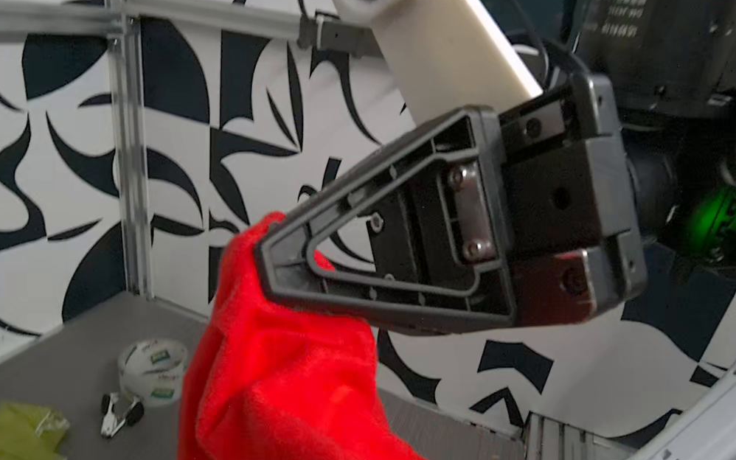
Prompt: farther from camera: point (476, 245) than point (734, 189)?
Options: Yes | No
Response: No

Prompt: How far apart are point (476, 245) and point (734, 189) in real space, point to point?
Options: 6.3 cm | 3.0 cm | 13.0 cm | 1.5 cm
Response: 13.0 cm

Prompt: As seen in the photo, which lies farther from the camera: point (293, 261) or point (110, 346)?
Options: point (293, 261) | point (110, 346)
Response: point (110, 346)

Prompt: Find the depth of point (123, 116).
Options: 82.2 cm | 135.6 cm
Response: 82.2 cm

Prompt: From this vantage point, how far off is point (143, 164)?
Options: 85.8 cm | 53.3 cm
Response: 85.8 cm

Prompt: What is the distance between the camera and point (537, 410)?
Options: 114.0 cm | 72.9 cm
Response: 72.9 cm

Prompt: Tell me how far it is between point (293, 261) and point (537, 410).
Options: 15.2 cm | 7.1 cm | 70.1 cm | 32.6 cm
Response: 70.1 cm

